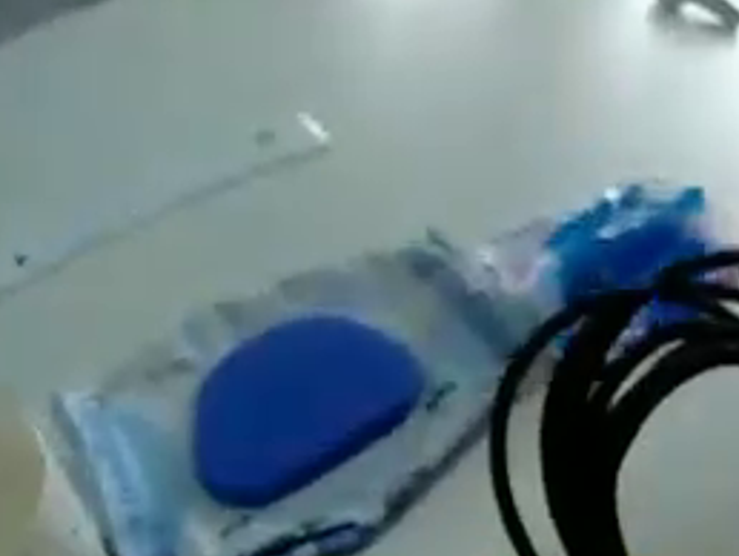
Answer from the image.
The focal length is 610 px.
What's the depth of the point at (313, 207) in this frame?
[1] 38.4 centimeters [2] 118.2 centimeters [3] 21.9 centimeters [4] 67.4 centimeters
[1] 38.4 centimeters
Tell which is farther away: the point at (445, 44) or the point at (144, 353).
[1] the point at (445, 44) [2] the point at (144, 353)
[1] the point at (445, 44)
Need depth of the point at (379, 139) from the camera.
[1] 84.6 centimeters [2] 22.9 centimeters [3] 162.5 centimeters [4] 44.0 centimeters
[4] 44.0 centimeters
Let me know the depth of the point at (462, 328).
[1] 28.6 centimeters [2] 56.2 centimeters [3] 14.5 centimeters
[1] 28.6 centimeters
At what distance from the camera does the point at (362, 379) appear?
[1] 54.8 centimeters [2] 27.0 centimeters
[2] 27.0 centimeters
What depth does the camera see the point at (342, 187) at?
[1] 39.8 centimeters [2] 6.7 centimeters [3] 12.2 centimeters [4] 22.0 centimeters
[1] 39.8 centimeters
